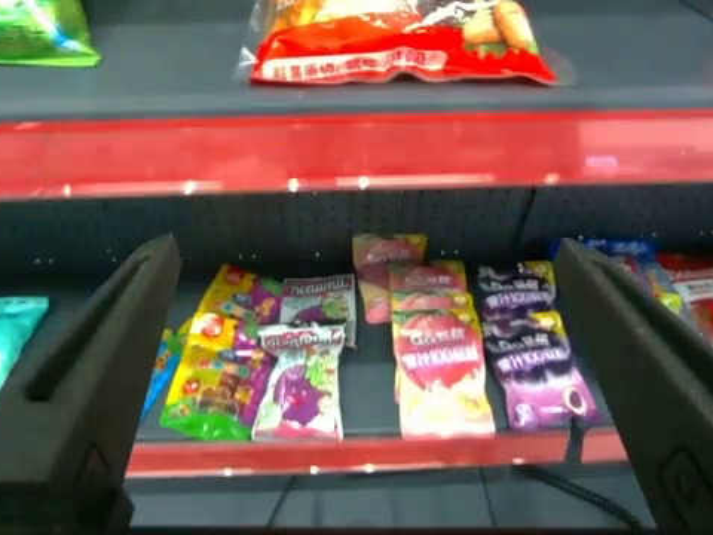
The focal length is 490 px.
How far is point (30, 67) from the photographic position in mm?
304

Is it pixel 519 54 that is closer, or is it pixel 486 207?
pixel 519 54

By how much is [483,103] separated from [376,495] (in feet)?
2.617

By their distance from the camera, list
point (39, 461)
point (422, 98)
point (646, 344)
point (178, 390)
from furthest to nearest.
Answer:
point (178, 390)
point (422, 98)
point (646, 344)
point (39, 461)

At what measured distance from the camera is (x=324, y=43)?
284mm

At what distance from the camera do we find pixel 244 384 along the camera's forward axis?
59.3 centimetres

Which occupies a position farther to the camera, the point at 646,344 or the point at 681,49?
the point at 681,49

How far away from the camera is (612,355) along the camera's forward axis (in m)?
0.101

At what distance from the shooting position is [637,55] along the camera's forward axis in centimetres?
32.5

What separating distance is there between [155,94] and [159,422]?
399 mm

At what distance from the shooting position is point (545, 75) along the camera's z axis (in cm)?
28.9

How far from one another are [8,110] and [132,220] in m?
0.434

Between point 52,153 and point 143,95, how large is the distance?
0.059 metres

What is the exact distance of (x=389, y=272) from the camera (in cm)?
73.1

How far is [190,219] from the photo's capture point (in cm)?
68.7

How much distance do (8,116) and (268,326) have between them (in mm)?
405

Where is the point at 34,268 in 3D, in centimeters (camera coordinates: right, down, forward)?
(-48.2, 0.1, 71.0)

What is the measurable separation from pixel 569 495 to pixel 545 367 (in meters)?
0.446

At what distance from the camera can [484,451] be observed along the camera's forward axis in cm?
58.6

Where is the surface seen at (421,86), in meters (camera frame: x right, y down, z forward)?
(0.037, -0.104, 0.285)

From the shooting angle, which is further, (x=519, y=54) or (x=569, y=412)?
(x=569, y=412)

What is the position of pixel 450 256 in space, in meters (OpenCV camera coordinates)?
(0.147, -0.016, 0.773)

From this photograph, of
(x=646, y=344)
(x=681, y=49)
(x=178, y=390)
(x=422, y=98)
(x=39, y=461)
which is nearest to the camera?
(x=39, y=461)
